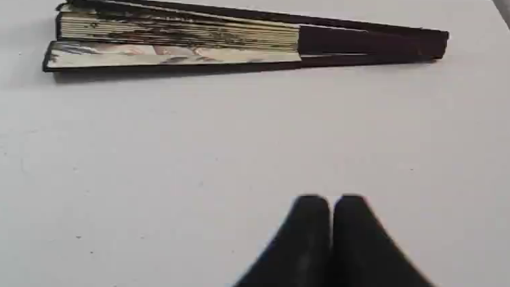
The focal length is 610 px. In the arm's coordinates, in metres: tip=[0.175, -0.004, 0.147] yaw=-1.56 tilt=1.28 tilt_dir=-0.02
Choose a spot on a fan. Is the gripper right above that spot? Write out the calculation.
Fan: pixel (240, 36)
Going straight down, the gripper lands: below the image
Offset right in the image ≈ -0.048 m
Offset up in the image ≈ 0.371 m
Image right, in the arm's axes = (cos(yaw), sin(yaw)) = (cos(-1.56), sin(-1.56)) = (0.011, -1.000)
Image up, in the arm's axes = (-sin(yaw), cos(yaw)) = (1.000, 0.011)
Move = offset right × image right + offset up × image up = -0.048 × (0.011, -1.000) + 0.371 × (1.000, 0.011) = (0.370, 0.052) m
New position = tip + move = (0.175, -0.004) + (0.370, 0.052) = (0.545, 0.048) m
Length of the move = √(0.370² + 0.052²) = 0.374 m
Lined up (within 0.02 m)? 0.374 ≥ 0.02, so no
